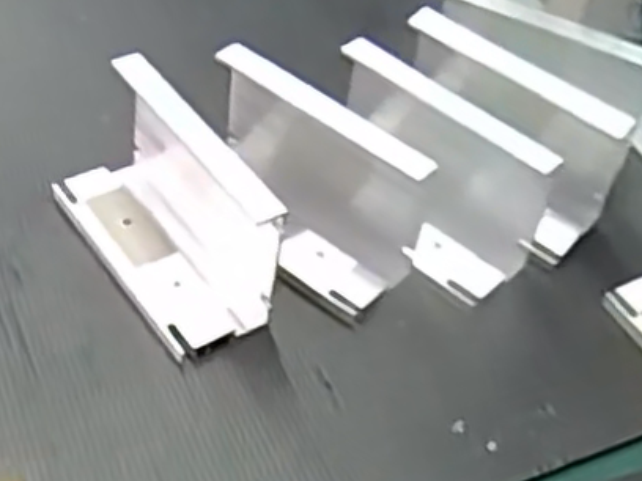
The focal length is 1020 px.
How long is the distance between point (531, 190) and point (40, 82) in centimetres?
33.2

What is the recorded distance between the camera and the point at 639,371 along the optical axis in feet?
1.64

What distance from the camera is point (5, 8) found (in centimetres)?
68.0

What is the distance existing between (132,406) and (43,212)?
129 millimetres

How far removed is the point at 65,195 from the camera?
52.7 centimetres

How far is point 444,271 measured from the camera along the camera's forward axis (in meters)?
0.52

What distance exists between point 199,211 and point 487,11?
19.6 centimetres

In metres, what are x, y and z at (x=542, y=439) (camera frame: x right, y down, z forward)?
(0.100, 0.090, 0.465)

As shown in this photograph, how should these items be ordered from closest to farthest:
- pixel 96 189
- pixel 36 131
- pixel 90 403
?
1. pixel 90 403
2. pixel 96 189
3. pixel 36 131

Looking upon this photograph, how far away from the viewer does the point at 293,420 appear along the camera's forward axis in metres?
0.46

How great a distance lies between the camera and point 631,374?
1.630 ft

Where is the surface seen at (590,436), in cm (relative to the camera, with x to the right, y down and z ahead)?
(12.4, 9.0, 47.0)

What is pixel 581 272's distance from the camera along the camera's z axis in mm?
539

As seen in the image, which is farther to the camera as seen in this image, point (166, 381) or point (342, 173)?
point (342, 173)

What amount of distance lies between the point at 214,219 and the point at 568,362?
0.20 meters

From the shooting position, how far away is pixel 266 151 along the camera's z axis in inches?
22.59

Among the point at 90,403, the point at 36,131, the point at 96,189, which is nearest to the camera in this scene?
the point at 90,403

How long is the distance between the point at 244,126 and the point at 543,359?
0.21 meters

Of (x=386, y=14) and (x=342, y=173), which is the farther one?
(x=386, y=14)

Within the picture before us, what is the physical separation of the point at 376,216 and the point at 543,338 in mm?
106

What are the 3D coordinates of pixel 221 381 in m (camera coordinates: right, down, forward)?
(-0.046, 0.065, 0.472)

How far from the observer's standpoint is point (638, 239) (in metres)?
0.56

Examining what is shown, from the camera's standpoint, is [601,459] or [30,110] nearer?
[601,459]
